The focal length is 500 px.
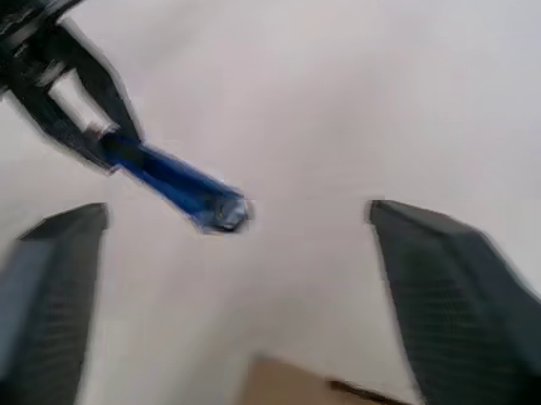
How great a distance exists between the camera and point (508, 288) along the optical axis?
70 mm

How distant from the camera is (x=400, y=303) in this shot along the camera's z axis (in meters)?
0.091

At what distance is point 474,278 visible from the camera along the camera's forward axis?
0.232 ft

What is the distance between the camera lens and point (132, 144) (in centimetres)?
20.4

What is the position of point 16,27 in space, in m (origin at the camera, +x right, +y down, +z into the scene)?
(-0.105, -0.073, 0.192)

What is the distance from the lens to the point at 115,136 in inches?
8.18

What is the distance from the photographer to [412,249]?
0.085 m

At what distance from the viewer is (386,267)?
98 millimetres

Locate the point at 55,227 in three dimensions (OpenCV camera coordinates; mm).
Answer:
(-35, 4, 79)

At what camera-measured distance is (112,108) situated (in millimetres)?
216

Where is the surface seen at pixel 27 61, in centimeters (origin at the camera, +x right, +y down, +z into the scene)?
(-10.6, -6.2, 20.3)

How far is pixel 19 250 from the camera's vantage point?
0.233 ft
